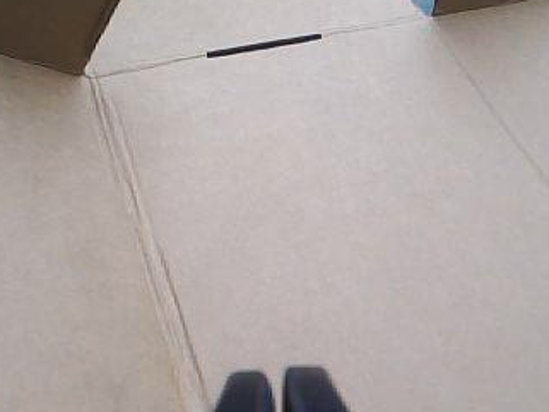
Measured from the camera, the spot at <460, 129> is 15 inches away.
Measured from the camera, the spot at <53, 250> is 12 inches away.
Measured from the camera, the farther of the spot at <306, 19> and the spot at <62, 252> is the spot at <306, 19>.
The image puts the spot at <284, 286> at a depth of 13 inches.
